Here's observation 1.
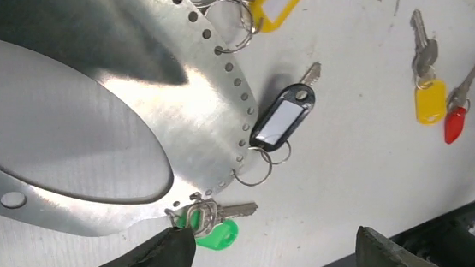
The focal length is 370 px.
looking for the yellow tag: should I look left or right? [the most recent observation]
right
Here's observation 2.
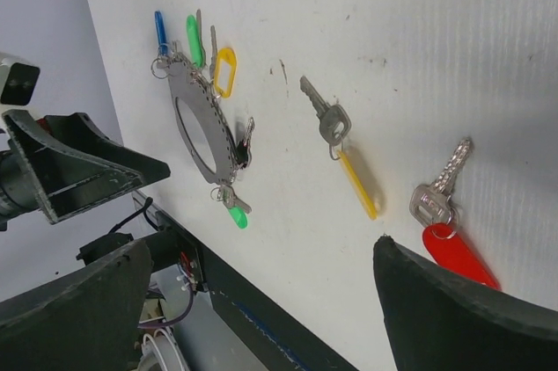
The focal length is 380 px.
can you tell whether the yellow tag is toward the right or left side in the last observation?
right
